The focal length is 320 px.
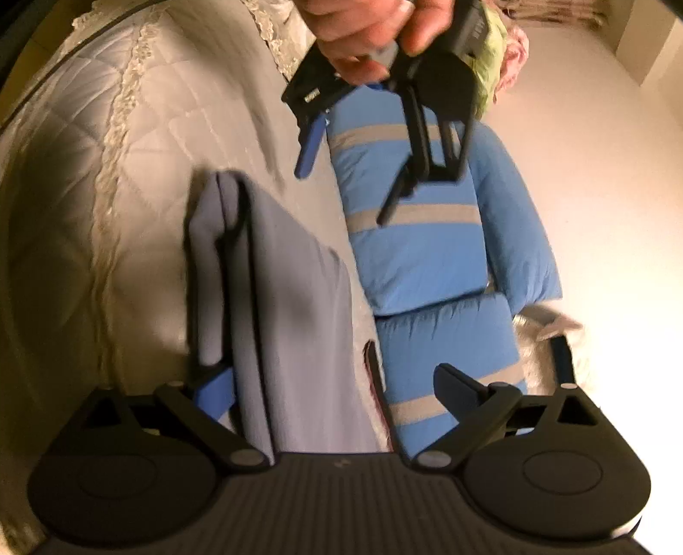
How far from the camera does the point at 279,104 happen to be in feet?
1.371

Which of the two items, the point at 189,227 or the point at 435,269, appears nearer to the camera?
the point at 189,227

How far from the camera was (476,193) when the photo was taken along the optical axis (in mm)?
795

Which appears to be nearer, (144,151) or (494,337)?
(144,151)

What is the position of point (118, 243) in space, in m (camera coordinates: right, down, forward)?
(-0.097, -0.016, 0.114)

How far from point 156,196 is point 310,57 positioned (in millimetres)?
154

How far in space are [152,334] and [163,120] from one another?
12.4 cm

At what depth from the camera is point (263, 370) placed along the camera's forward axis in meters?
0.141

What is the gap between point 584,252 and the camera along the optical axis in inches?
34.79

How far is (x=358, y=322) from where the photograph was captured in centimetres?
52.0

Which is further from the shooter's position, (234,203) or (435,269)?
(435,269)

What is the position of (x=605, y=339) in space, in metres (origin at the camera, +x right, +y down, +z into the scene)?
(0.902, 0.200, 0.801)

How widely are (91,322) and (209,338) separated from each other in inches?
2.17

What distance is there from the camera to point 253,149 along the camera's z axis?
10.46 inches

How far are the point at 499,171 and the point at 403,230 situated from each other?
0.412 meters

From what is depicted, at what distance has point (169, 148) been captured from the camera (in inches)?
5.97

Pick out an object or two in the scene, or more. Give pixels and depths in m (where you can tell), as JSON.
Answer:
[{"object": "grey-blue garment", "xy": [290, 299]}, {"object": "quilted bed", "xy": [126, 212], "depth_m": 0.120}]

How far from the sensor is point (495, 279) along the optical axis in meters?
0.757
